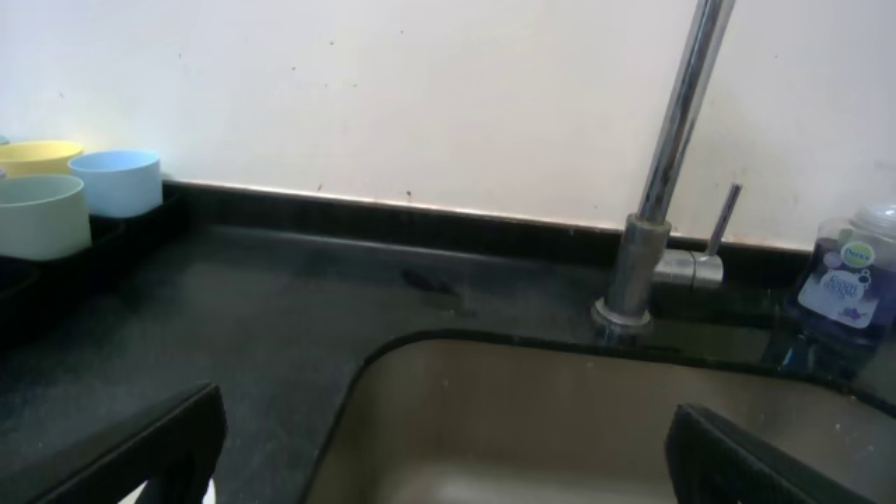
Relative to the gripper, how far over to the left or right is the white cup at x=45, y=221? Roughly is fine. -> Left 328 millimetres
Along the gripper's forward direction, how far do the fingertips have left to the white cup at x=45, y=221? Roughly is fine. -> 221 millimetres
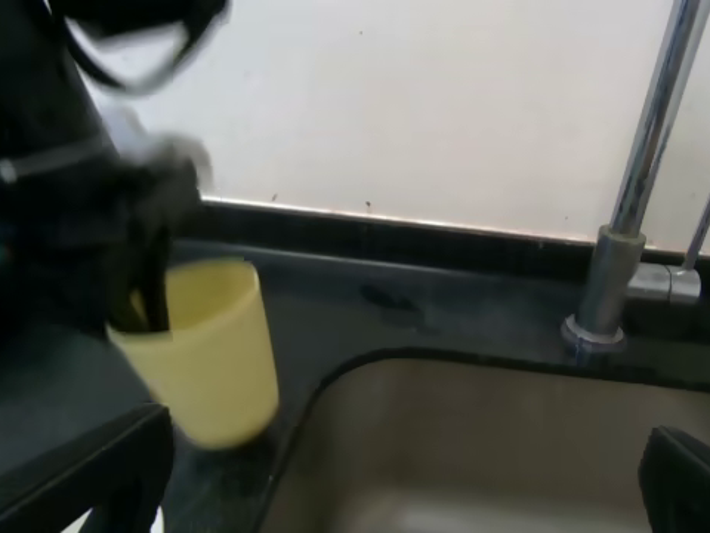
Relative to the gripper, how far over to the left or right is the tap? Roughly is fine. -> Right 157 millimetres
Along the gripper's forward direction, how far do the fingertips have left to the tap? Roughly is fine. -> 270 millimetres
